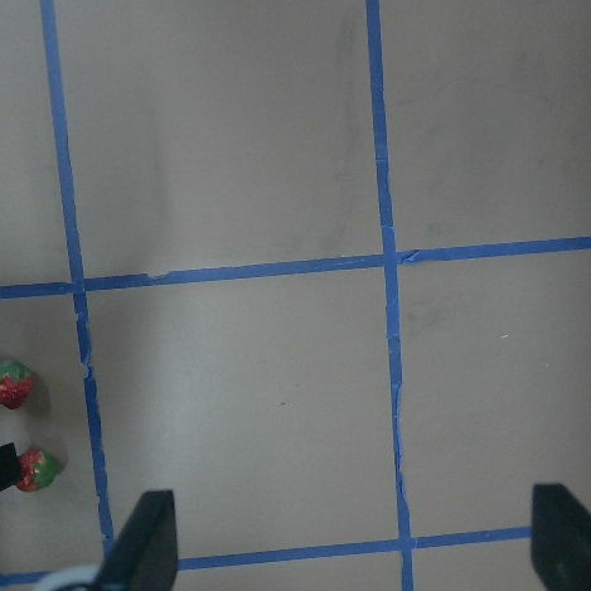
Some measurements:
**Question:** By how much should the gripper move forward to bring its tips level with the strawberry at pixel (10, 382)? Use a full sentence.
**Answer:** Looking down the gripper's axis, the fingertips are behind the strawberry at pixel (10, 382) by 26.6 cm.

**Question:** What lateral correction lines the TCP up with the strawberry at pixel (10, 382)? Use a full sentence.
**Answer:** Measured sideways from the fingers, the position of the strawberry at pixel (10, 382) is 23.3 cm left.

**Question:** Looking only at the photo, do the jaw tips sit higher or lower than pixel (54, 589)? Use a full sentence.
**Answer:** The jaw tips are higher in the photo.

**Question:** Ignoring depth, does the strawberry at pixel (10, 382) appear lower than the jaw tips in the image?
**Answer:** No.

